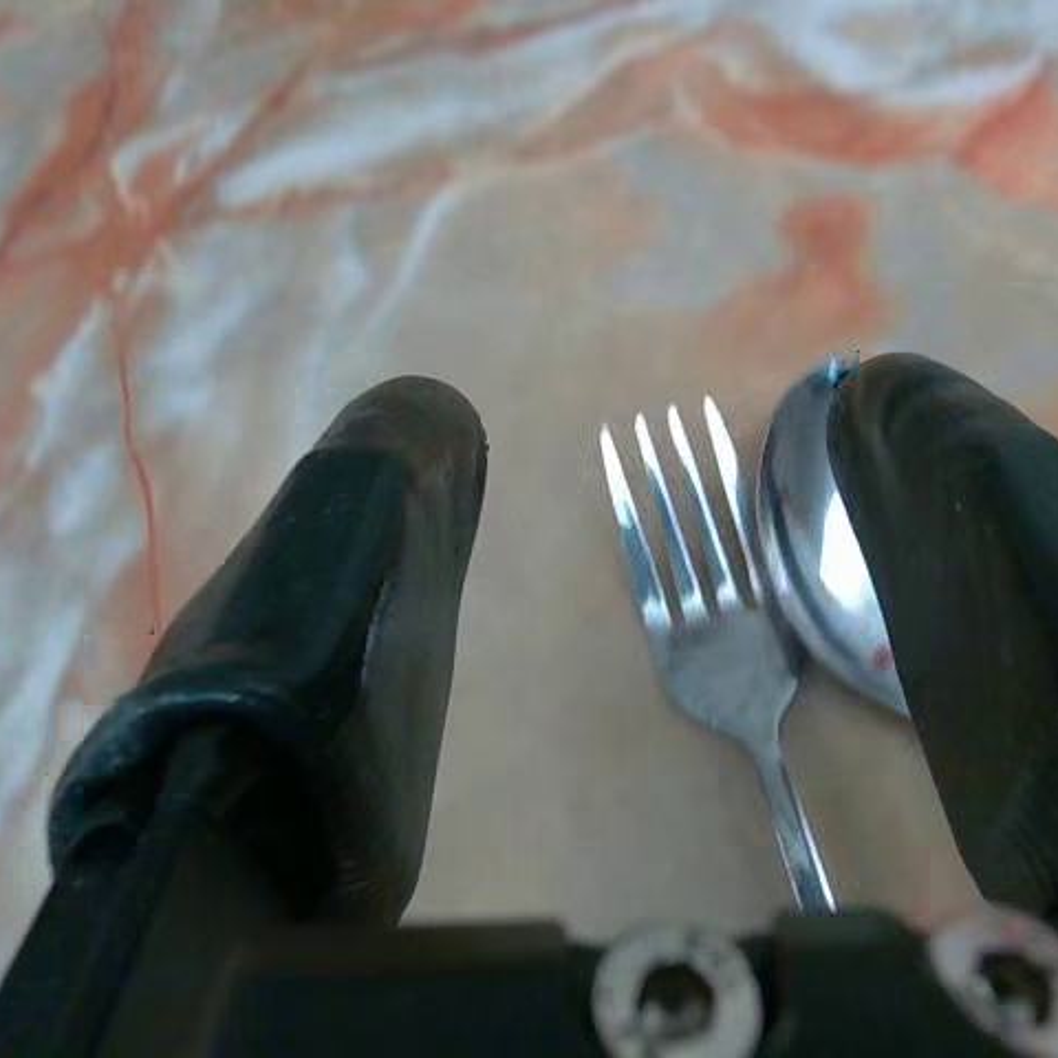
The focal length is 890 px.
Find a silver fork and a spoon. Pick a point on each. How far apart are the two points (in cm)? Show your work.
Silver fork: at (728, 671), depth ≈ 13.7 cm
Spoon: at (812, 556), depth ≈ 14.0 cm
Difference across the image ≈ 2.2 cm
Depth difference = 14.0 - 13.7 = 0.3 cm
Straight-line distance = √(difference across the image² + depth difference²) = √(2.2² + 0.3²) = 2.2 cm
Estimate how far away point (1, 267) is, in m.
0.224
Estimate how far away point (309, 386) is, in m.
0.186
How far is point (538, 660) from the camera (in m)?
0.144
